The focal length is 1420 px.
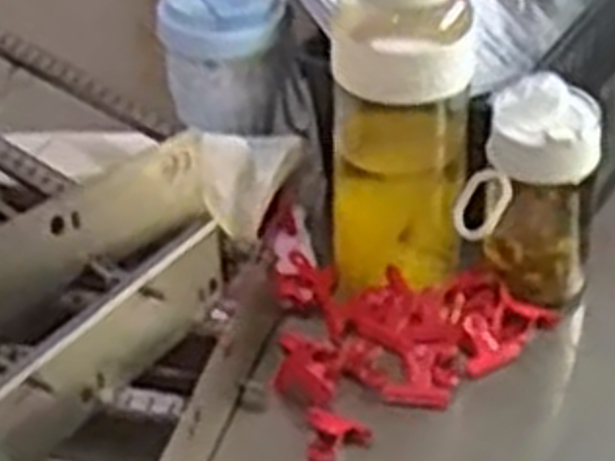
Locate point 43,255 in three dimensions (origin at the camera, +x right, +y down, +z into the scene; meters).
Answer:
(-0.135, 0.013, 0.738)

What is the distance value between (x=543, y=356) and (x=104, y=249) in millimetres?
327

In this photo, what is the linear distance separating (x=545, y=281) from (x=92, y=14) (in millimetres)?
1229

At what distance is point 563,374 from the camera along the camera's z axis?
95.2 cm

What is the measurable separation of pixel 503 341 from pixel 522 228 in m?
0.086

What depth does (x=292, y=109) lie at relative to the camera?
1079 mm

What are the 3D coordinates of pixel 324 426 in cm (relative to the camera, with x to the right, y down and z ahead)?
(1.0, 11.2, 81.8)

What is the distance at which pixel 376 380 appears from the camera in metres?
0.877

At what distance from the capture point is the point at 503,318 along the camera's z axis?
89.4cm

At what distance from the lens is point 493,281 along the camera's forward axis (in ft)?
2.990

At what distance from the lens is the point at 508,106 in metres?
0.877

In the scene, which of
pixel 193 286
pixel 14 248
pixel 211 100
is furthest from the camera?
pixel 211 100

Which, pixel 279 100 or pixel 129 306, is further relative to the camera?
pixel 279 100

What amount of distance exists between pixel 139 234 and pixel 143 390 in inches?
3.32

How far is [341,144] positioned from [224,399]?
18.6 centimetres

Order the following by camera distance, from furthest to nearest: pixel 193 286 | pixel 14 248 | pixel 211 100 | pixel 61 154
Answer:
1. pixel 211 100
2. pixel 61 154
3. pixel 193 286
4. pixel 14 248

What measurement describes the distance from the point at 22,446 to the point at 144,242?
0.134m

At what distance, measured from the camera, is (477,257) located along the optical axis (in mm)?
934

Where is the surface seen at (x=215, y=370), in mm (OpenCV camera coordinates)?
(-52, 79, 811)

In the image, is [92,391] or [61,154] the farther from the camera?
[61,154]

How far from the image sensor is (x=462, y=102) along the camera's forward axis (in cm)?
87.4

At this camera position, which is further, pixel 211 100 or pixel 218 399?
pixel 211 100

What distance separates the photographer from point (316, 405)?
85.3 centimetres
